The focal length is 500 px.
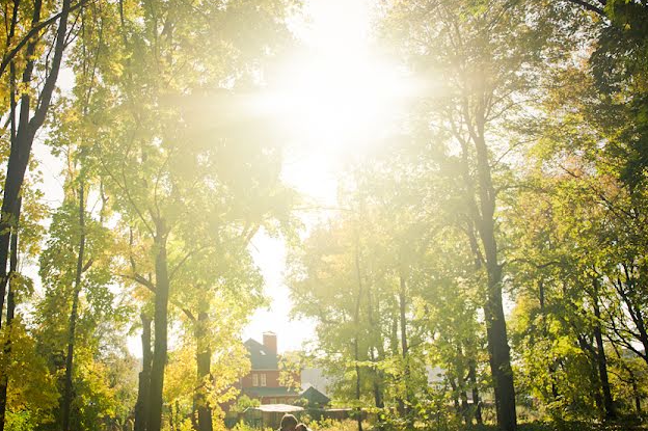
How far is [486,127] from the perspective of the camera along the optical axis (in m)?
17.6

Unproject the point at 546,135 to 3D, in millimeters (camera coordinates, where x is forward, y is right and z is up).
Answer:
(14950, 6319, 2291)

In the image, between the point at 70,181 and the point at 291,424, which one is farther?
the point at 70,181

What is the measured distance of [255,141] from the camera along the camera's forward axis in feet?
48.7

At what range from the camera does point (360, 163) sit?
23511 millimetres

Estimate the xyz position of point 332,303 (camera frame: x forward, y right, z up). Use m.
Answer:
(31.58, 0.48, -5.56)

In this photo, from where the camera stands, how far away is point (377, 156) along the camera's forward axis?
18.2 m

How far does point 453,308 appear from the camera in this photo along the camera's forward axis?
32.8ft

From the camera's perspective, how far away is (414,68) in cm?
1610

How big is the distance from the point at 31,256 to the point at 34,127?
694cm

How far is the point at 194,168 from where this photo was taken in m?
15.1

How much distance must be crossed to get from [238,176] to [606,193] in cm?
1423

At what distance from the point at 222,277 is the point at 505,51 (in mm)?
11747

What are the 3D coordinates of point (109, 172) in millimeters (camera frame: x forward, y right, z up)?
(14332, -6403, 1269)

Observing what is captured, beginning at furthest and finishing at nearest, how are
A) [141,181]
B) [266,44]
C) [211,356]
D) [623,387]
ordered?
[623,387] → [211,356] → [141,181] → [266,44]

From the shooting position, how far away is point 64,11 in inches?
375

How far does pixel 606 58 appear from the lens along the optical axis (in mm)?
9040

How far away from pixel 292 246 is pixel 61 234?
8.24 metres

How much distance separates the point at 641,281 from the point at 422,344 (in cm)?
1181

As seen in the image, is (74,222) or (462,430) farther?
(74,222)

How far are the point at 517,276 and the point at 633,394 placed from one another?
24.0 metres

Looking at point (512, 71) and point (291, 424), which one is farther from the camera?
point (512, 71)

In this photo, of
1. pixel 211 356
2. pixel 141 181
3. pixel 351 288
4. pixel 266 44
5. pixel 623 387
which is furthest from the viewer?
pixel 623 387
